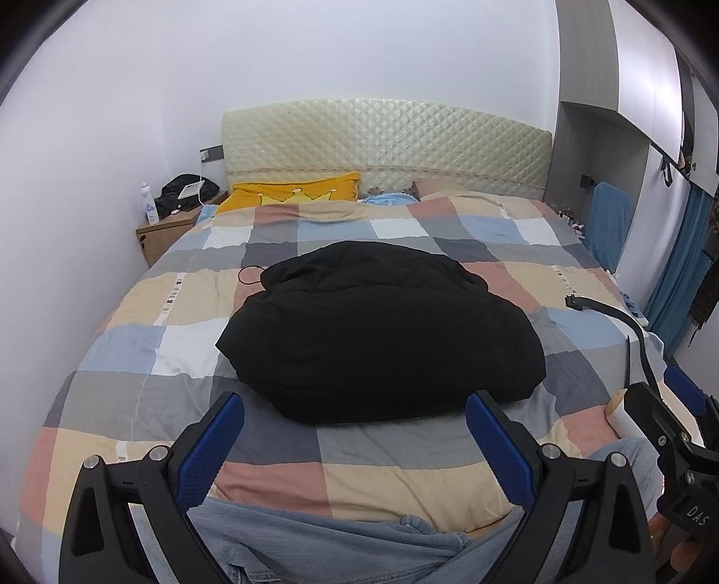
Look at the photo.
Tell me if the black puffy jacket near [377, 331] is beyond 50 centimeters from the camera.
No
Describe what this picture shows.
A folded black garment lies on a bed with a patchwork-style checked cover in a white-walled bedroom, with gripper jaws in the foreground and a person's jeans-clad legs at the bottom.
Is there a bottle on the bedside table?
Yes, a white one
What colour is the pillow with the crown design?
Yellow-orange
What depth does the camera see the checked bedspread near [134, 313] at? Give it in cm. Reply in plain English.
The checked bedspread near [134, 313] lies at roughly 59.2 centimeters from the camera.
Could you tell me how far apart point [242, 145] and the black puffy jacket near [377, 331] really are? Give it in cm. Reply in plain English.
The estimated distance from the black puffy jacket near [377, 331] to point [242, 145] is 131.6 centimeters.
Which one's nearer, point [556, 143] or point [352, 377]? Reply in plain English.
Measured from the camera, the closer of point [556, 143] and point [352, 377] is point [352, 377].
